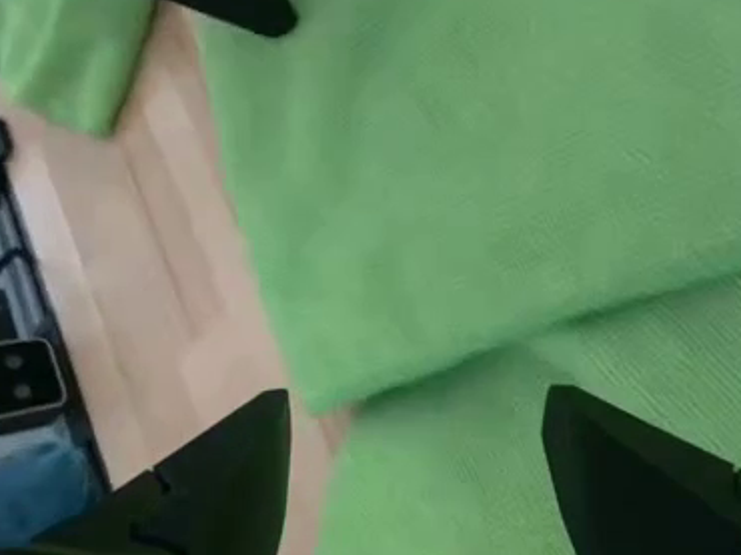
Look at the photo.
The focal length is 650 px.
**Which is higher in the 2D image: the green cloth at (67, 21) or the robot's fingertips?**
In the 2D image, the green cloth at (67, 21) appears higher than the robot's fingertips.

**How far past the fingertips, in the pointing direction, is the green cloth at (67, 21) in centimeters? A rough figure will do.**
I'd say 23 centimetres.

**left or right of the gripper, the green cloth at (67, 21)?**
That's left.

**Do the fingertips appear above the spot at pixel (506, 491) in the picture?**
Yes.

